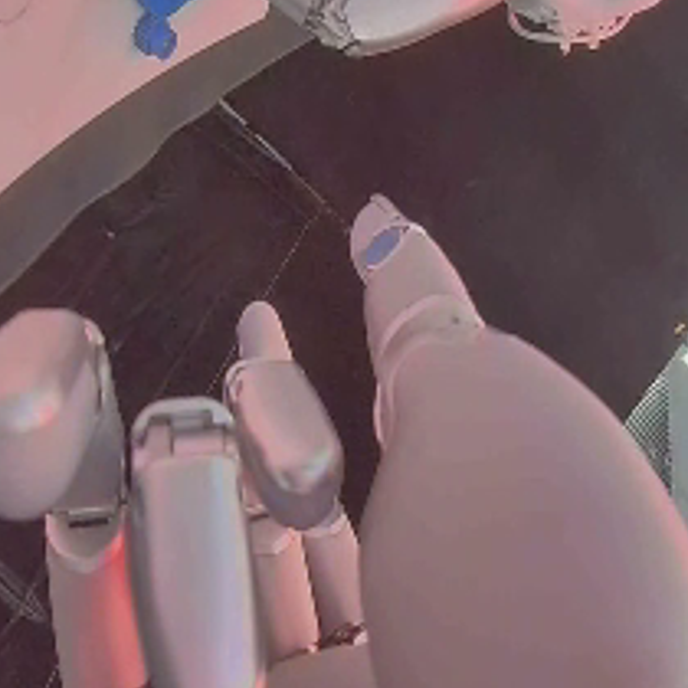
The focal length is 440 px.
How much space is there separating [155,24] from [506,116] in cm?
82.0

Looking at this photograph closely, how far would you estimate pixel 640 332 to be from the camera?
0.944 metres

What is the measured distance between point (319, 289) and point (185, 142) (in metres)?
0.372

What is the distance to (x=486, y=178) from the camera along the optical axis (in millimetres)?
913

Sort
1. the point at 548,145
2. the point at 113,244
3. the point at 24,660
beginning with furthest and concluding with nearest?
the point at 548,145
the point at 113,244
the point at 24,660

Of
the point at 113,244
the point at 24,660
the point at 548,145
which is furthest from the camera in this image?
the point at 548,145

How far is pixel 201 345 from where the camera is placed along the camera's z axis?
2.530ft

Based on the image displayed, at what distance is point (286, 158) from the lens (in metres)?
0.980

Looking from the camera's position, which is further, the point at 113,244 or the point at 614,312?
the point at 614,312

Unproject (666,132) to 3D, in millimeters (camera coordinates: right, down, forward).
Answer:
(714, -399, 787)

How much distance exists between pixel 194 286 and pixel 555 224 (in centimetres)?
76.6

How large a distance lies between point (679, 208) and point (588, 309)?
0.307 metres

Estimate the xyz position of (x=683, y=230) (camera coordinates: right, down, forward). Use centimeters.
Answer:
(80.0, -23.2, 84.5)

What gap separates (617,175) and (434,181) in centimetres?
42.1

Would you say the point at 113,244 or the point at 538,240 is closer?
the point at 113,244

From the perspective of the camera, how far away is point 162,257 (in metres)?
0.766

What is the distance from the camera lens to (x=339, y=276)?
37.36 inches

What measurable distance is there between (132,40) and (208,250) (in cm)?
61.1

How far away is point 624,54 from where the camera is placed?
76.0cm

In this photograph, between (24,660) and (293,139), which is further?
(293,139)

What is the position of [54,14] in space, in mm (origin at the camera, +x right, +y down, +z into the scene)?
(-136, -122, 162)

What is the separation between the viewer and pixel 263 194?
92.2 centimetres

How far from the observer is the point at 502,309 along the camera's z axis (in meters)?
0.993
